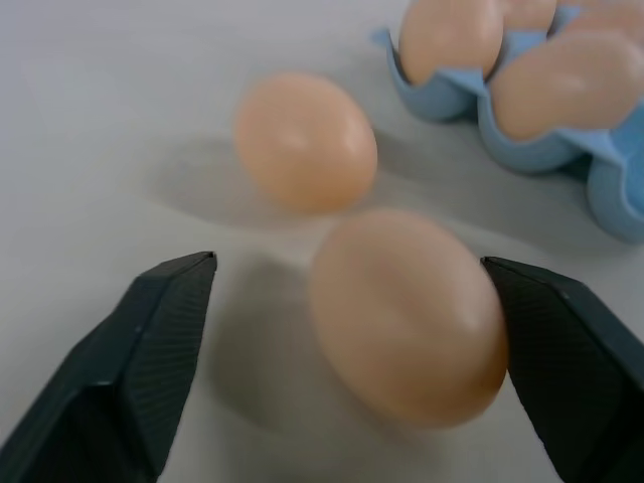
- estimated depth of pixel (x=637, y=51): 12.5 centimeters
- measured depth of pixel (x=476, y=330): 7.4 centimeters
- camera range to pixel (x=73, y=371): 5.8 centimeters
- sensor-to-pixel (x=634, y=21) distance: 14.7 centimeters
